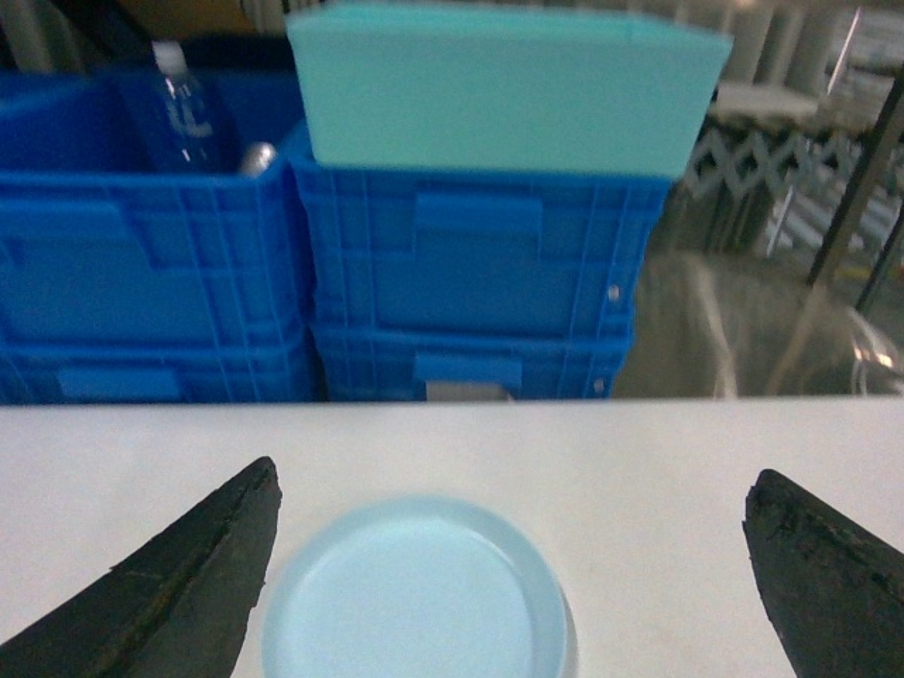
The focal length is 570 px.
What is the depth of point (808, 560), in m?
0.084
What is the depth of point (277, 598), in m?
0.366
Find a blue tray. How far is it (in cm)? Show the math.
Pixel: (415, 592)
Endpoints: (276, 587), (560, 587)
Size in the image = 560 - 276 = 284 px
Physical size ≈ 18.6 cm
Distance from the camera = focal length * physical size / size in the image = 570 * 18.6 / 284 = 37.3 cm
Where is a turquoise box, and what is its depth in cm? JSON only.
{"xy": [493, 85], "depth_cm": 40.8}
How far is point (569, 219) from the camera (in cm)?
47.5
